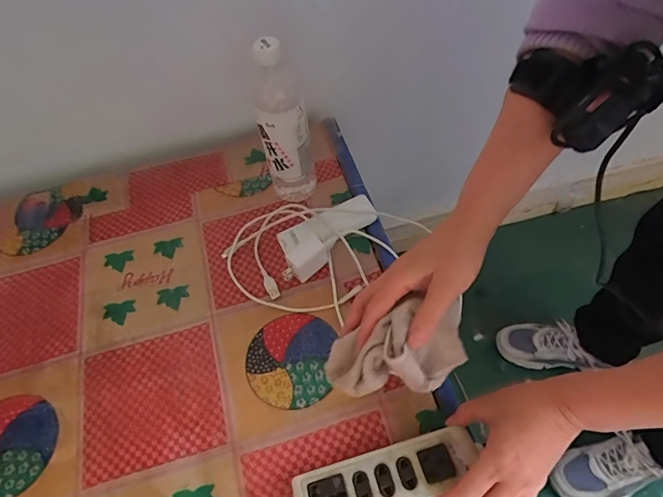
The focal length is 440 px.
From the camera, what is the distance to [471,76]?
88.0cm

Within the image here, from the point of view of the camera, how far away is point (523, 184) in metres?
0.37

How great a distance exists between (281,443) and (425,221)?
27.57 inches

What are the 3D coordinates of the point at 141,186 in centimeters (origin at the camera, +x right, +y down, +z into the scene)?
(-28.6, -9.4, 66.7)

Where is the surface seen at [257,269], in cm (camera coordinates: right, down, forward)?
(-9.7, 2.7, 58.0)

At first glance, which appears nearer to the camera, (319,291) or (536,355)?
(319,291)

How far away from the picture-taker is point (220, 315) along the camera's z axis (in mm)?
545

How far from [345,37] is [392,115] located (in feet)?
0.73

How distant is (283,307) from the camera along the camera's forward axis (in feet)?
1.79

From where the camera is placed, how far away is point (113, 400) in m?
0.49

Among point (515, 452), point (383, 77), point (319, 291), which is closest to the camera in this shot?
point (515, 452)

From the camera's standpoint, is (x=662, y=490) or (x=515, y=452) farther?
(x=662, y=490)

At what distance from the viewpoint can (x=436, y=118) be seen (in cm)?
89.9

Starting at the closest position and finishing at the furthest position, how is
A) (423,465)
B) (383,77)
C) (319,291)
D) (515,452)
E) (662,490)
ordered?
(515,452) → (423,465) → (319,291) → (383,77) → (662,490)

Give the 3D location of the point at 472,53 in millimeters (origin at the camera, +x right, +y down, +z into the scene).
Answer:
(271, -374, 849)

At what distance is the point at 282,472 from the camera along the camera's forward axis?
44.0cm

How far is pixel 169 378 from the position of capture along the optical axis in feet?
1.65

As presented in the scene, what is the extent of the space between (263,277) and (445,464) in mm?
297

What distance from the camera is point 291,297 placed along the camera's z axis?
55.3cm

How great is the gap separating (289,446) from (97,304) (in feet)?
1.02

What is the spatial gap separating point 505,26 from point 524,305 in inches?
26.67

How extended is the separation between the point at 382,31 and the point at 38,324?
2.103ft

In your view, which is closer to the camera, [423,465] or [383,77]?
[423,465]
